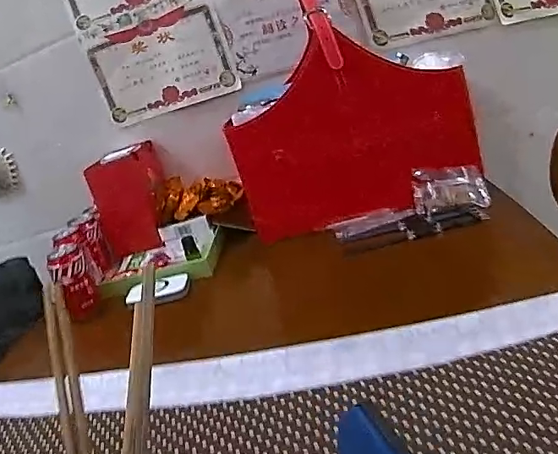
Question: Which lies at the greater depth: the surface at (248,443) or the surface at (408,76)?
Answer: the surface at (408,76)

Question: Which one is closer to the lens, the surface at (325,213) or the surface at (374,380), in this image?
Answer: the surface at (374,380)

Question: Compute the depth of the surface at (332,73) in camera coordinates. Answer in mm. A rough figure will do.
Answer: approx. 767 mm

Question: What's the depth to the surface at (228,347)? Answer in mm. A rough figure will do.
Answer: approx. 598 mm

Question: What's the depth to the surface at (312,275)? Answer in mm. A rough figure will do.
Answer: approx. 726 mm

